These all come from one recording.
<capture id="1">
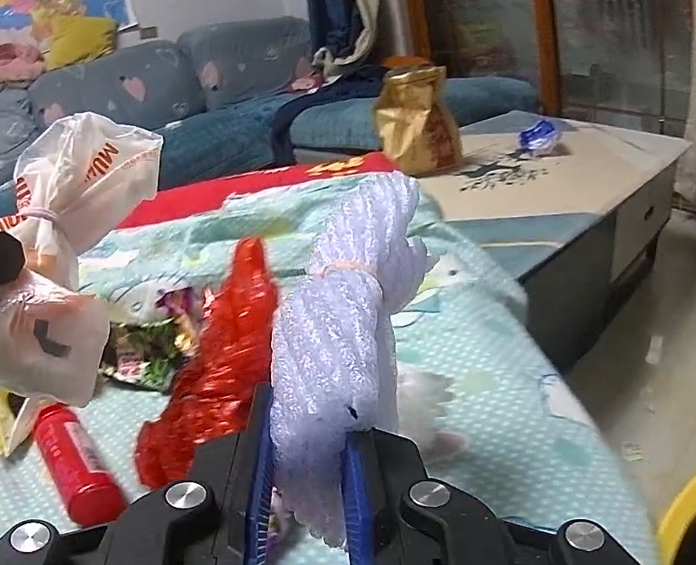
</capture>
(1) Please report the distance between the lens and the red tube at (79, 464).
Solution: It's about 9 in away.
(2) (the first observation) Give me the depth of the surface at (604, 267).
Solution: 40 in or so.
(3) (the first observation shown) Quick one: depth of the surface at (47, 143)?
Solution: It's about 9 in away.
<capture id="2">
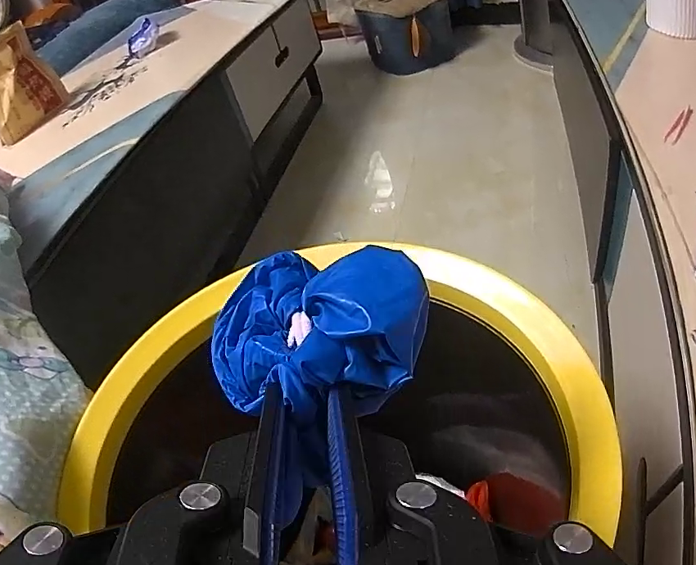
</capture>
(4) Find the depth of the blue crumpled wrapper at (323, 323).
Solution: It's roughly 5 in from the lens.
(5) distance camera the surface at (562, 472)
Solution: Somewhere near 8 in.
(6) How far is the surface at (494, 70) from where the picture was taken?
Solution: 59 in or so.
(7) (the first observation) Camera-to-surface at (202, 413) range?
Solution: Roughly 9 in.
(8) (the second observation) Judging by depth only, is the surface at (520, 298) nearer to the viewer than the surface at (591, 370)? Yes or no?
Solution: No.
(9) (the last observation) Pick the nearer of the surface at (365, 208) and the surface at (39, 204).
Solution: The surface at (39, 204), it seems.
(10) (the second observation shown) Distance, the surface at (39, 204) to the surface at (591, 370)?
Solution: About 30 in.
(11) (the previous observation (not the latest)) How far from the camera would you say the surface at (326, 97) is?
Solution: 90 in.
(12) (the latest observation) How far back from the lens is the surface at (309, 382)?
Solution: It's roughly 4 in from the lens.
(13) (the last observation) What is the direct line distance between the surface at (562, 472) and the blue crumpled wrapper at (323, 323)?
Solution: The distance is about 6 in.
